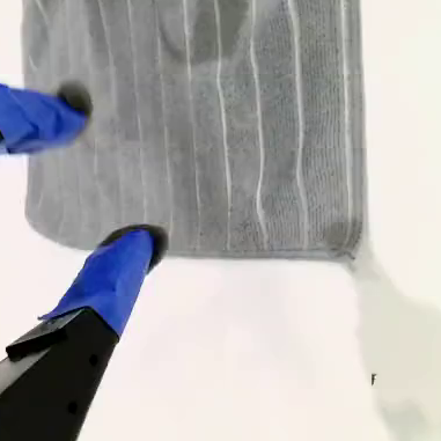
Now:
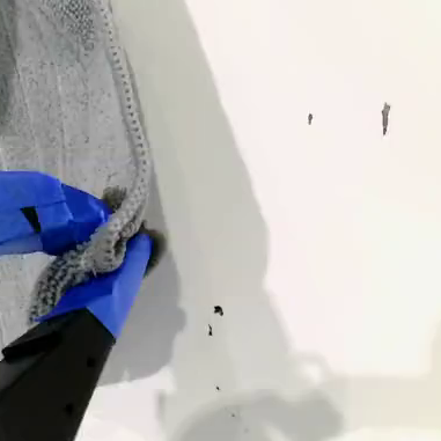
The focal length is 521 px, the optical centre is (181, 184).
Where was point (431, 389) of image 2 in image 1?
out of view
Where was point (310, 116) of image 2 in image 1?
out of view
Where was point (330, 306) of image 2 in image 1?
out of view
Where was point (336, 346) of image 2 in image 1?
out of view
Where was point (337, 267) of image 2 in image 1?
out of view
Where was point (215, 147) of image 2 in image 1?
out of view
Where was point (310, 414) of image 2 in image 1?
out of view
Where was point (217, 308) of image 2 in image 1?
out of view
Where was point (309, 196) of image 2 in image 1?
out of view
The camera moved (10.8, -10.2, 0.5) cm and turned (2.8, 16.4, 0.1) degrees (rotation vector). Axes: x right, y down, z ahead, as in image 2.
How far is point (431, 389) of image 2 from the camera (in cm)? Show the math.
Match in image 1: out of view, so can't triangulate
Depth ≈ 15.9 cm
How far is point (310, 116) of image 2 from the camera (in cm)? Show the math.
Match in image 1: out of view, so can't triangulate
Depth ≈ 16.5 cm
